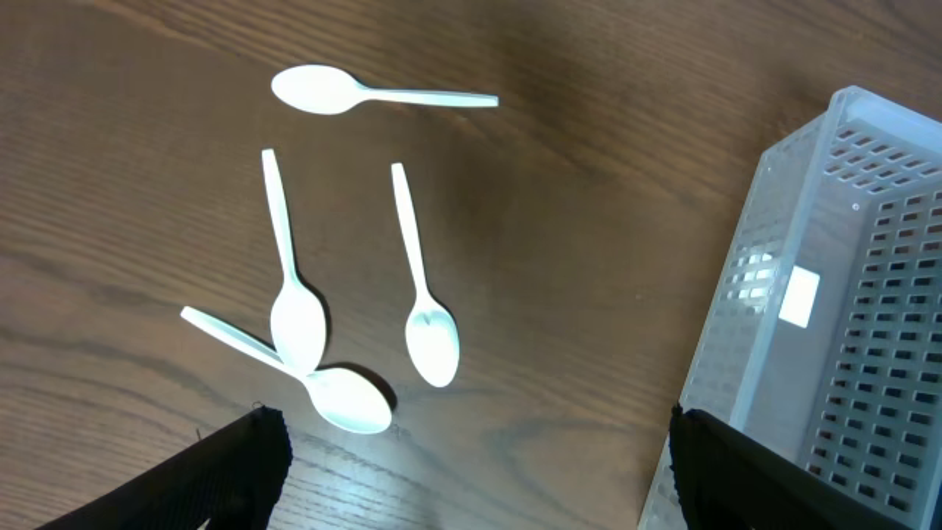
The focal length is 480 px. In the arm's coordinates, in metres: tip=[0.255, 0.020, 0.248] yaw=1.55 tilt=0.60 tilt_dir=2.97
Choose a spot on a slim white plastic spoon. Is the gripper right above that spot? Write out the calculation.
Slim white plastic spoon: at (348, 399)
Spot straight below the gripper: (438, 356)
Gap right in the picture ≈ -0.063 m
Gap up in the picture ≈ -0.030 m
Picture right, in the arm's axes = (cos(yaw), sin(yaw)) = (cos(1.55), sin(1.55)) = (0.021, 1.000)
Picture up, in the arm's axes = (-sin(yaw), cos(yaw)) = (-1.000, 0.021)
Move = gap right × picture right + gap up × picture up = -0.063 × (0.021, 1.000) + (-0.030) × (-1.000, 0.021) = (0.029, -0.064) m
New position = tip + move = (0.255, 0.020) + (0.029, -0.064) = (0.284, -0.044) m
Length of the move = √(0.029² + (-0.064)²) = 0.070 m
Lined up (within 0.02 m)? 0.070 ≥ 0.02, so no
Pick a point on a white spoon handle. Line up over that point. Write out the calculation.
White spoon handle: at (270, 164)
Spot straight below the gripper: (438, 356)
Gap right in the picture ≈ -0.128 m
Gap up in the picture ≈ 0.141 m
Picture right, in the arm's axes = (cos(yaw), sin(yaw)) = (cos(1.55), sin(1.55)) = (0.021, 1.000)
Picture up, in the arm's axes = (-sin(yaw), cos(yaw)) = (-1.000, 0.021)
Move = gap right × picture right + gap up × picture up = -0.128 × (0.021, 1.000) + 0.141 × (-1.000, 0.021) = (-0.144, -0.125) m
New position = tip + move = (0.255, 0.020) + (-0.144, -0.125) = (0.111, -0.105) m
Length of the move = √((-0.144)² + (-0.125)²) = 0.191 m
Lined up before moving (within 0.02 m)? 0.191 ≥ 0.02, so no
